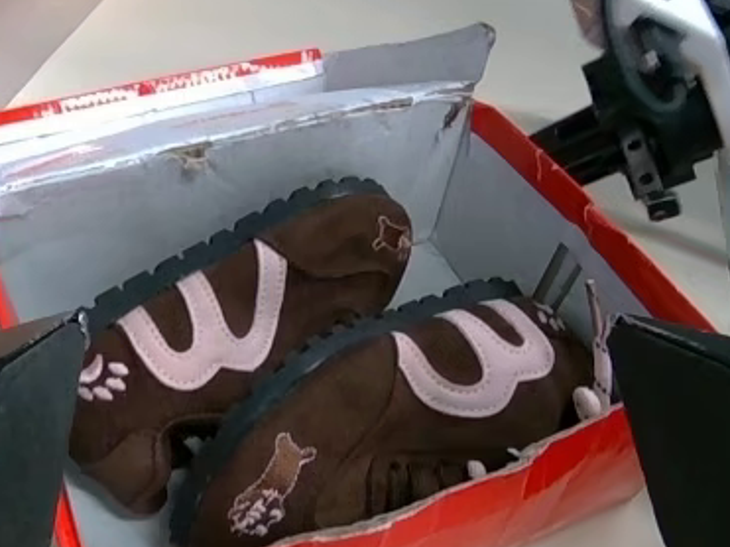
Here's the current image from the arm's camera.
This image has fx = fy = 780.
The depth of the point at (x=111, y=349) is 21.0 centimeters.
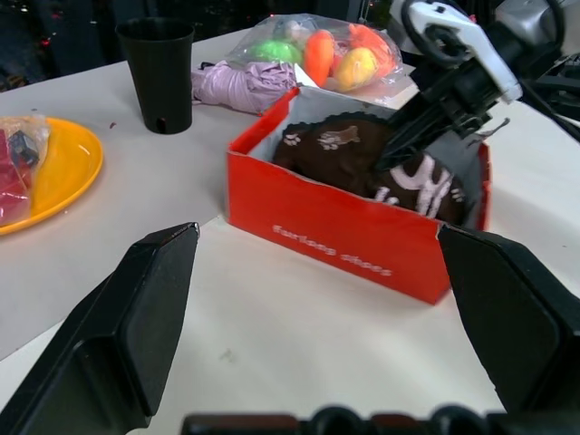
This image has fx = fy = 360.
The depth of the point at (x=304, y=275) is 28.4 centimeters.
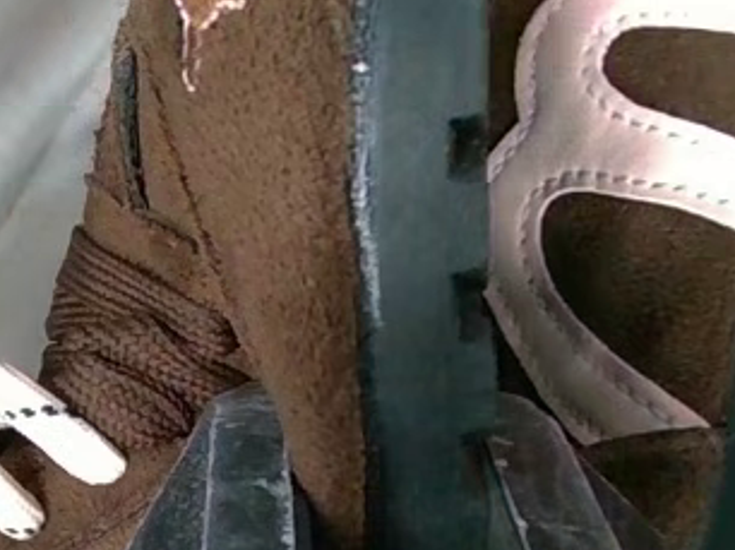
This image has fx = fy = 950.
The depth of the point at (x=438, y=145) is 7.5 centimeters.
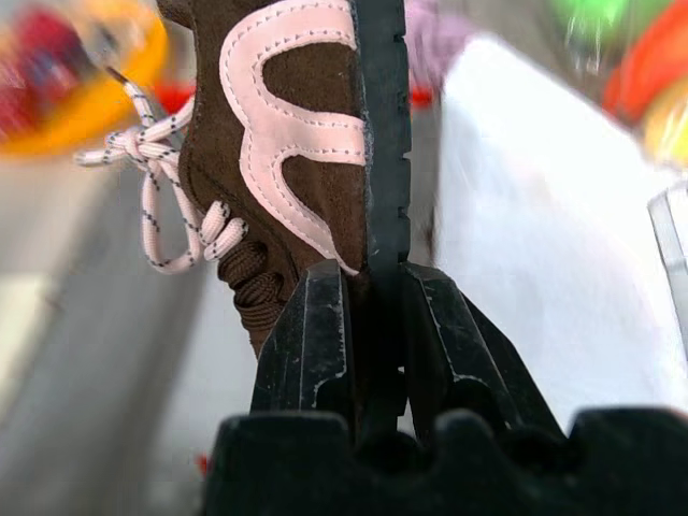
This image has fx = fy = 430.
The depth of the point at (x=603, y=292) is 20.3 centimeters.
